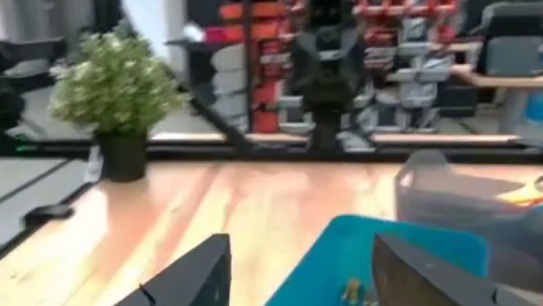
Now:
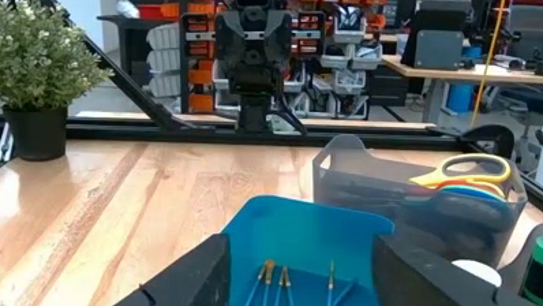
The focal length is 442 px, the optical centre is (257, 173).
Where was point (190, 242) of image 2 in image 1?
[271, 261]
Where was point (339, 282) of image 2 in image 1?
hidden
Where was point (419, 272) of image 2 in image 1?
on the gripper
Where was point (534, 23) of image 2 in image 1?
out of view
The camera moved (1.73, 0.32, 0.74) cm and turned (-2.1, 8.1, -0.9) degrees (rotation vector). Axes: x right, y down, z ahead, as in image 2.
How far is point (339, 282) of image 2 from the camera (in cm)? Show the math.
In image 1: hidden, so can't triangulate
Estimated depth ≈ 39.9 cm
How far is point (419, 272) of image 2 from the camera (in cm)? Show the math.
In image 1: it moves with the camera, so can't triangulate
Estimated depth ≈ 8.0 cm
